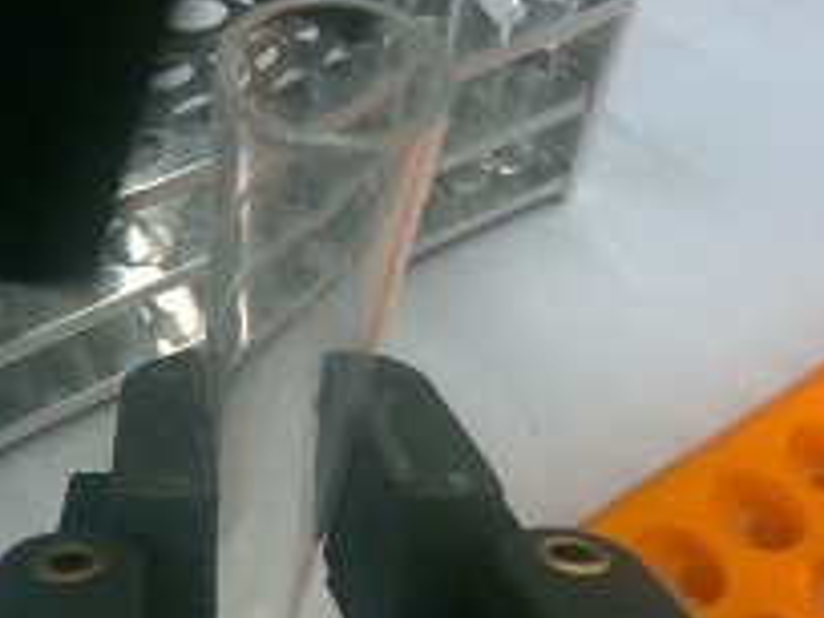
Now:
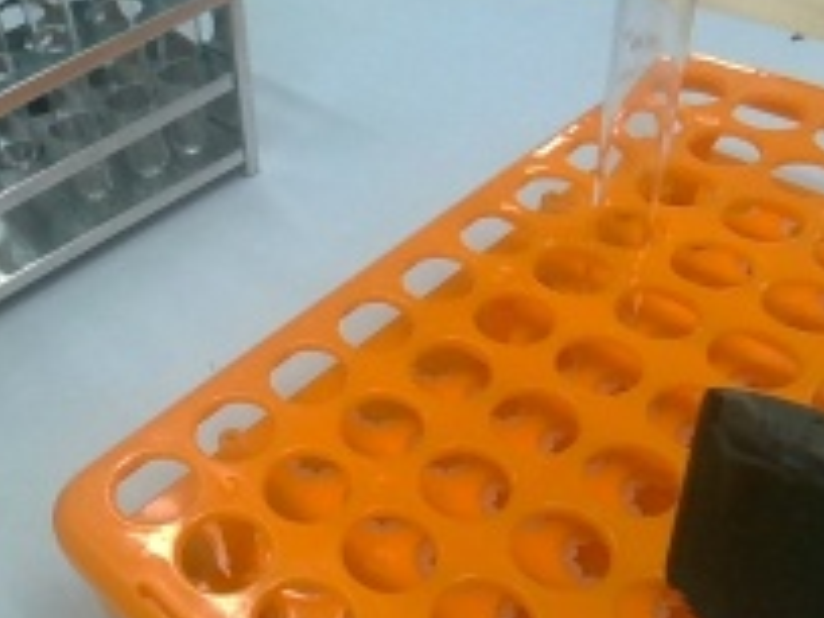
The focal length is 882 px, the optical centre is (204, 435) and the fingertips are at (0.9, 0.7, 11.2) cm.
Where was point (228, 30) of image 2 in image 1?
[601, 47]
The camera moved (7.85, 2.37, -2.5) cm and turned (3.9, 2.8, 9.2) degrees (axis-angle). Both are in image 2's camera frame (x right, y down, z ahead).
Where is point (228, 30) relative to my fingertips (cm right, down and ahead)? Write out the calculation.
Match in image 1: (601, 47)
Lens distortion: small
Without the rotation = (601, 47) rotated by (-3.9, -2.8, -9.2) degrees = (481, 71)
Parallax in x = 481 - 228 = 253 px
Pixels from centre = 481 - 204 = 277 px
Depth = (focal length × move right - pixels from centre × move ahead) / parallax = (882 × 7.85 - 277 × (-2.5)) / 253 = (6923.7 - (-692.5)) / 253 = 7616.2 / 253 = 30.1 cm
Right of the camera = (x - centre x) × depth / focal length = (228 - 204) × 30.1 / 882 = 0.8 cm
Down from the camera = (y - centre y) × depth / focal length = (30 - 435) × 30.1 / 882 = -13.8 cm
Offset = (right, down, depth) - fingertips = (0.8, -13.8, 30.1) - (0.9, 0.7, 11.2) = (-0.1, -14.5, 18.9) cm
Would the fingertips close on that exact spot? no
